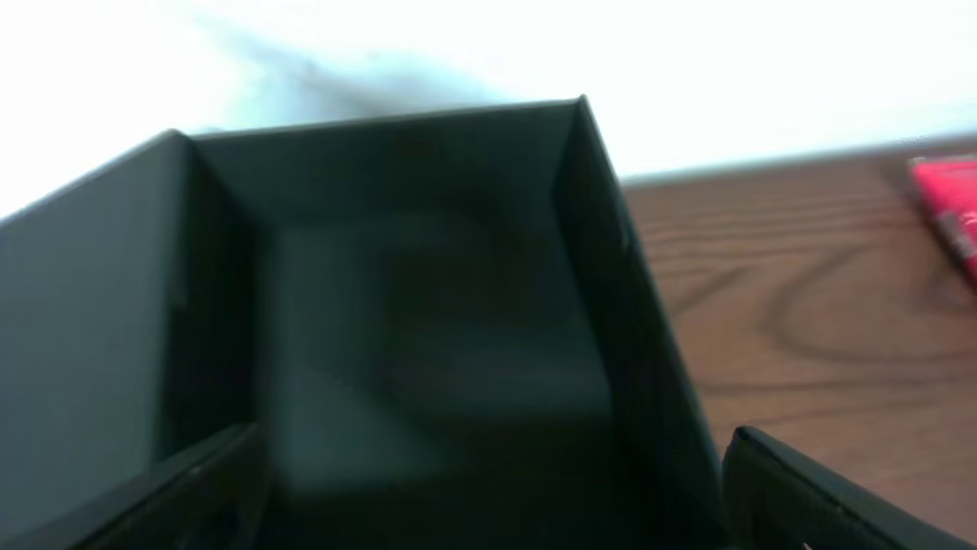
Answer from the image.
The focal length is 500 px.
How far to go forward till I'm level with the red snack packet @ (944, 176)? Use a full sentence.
Only counting the approach direction, the red snack packet @ (944, 176) is forward of the fingertip plane by 22.9 centimeters.
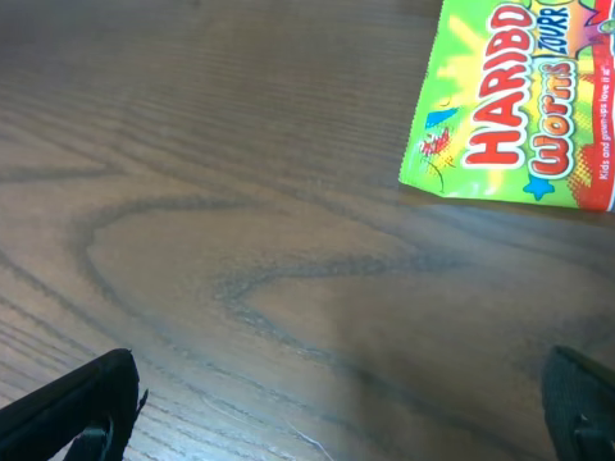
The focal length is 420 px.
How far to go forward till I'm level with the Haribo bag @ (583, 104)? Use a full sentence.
Only counting the approach direction, the Haribo bag @ (583, 104) is forward of the fingertip plane by 12.2 centimeters.
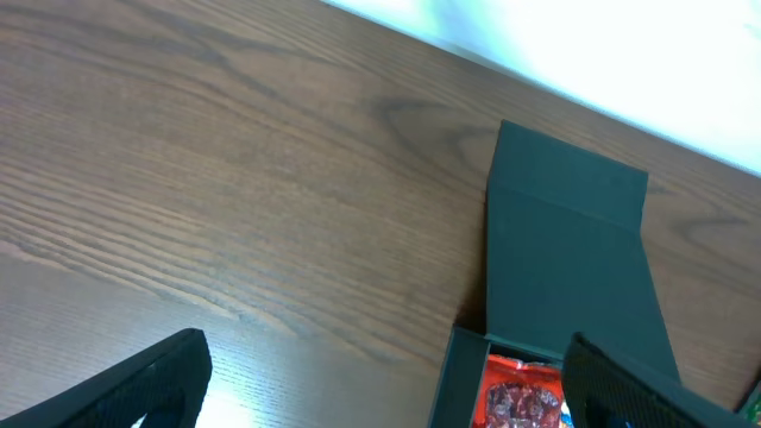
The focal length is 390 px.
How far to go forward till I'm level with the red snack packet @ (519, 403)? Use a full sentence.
Only counting the approach direction, the red snack packet @ (519, 403) is forward of the fingertip plane by 17.8 centimeters.
